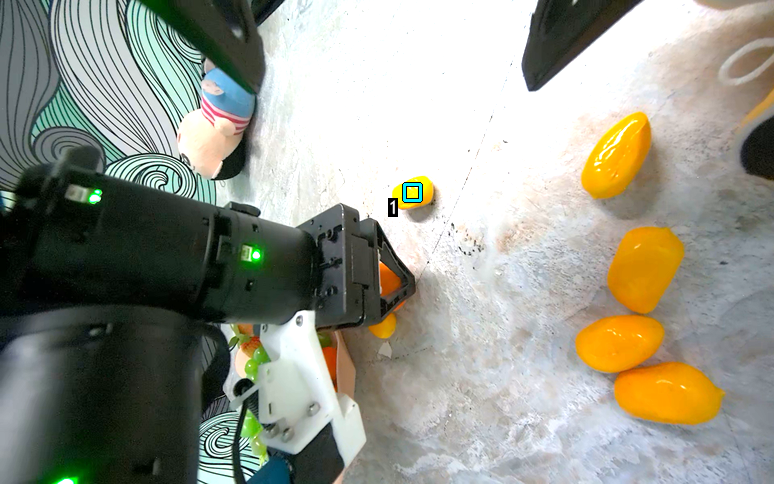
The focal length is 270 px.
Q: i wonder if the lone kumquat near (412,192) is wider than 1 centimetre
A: yep
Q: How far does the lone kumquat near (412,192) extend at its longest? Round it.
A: approximately 4 centimetres
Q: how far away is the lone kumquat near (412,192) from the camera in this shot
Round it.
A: approximately 22 centimetres
